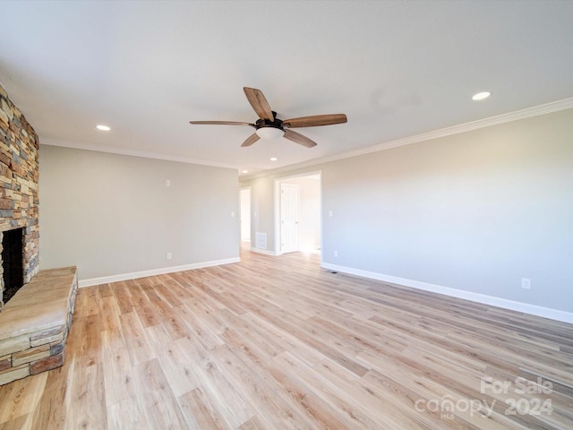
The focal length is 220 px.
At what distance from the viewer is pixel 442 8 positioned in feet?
4.38

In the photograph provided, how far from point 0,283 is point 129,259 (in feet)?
7.56

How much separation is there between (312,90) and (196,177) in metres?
3.75

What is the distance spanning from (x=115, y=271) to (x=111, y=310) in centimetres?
152

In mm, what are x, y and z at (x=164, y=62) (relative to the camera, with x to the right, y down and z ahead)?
(-980, -1224, 1786)

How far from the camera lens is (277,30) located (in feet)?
4.87

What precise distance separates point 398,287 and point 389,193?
164 cm

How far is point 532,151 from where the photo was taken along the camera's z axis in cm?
277

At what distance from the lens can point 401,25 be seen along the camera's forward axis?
1450 mm

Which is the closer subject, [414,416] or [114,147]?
[414,416]

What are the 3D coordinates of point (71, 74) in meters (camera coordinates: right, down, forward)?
(-1.88, -1.22, 1.94)

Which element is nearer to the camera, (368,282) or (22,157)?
(22,157)

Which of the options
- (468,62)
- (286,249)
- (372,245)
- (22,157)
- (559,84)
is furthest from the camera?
(286,249)

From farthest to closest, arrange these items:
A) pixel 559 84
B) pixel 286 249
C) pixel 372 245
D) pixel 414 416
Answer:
1. pixel 286 249
2. pixel 372 245
3. pixel 559 84
4. pixel 414 416

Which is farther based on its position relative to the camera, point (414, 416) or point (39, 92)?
point (39, 92)

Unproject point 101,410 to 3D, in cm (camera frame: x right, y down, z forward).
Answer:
(-121, 128, 146)

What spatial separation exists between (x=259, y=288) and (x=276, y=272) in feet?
3.16

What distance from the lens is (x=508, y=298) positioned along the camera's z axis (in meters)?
2.94

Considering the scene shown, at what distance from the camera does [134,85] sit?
211 cm

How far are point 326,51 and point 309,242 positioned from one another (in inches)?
258

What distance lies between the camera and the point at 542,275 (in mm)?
2729

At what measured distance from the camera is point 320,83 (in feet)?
6.87

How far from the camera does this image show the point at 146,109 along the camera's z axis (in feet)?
8.53
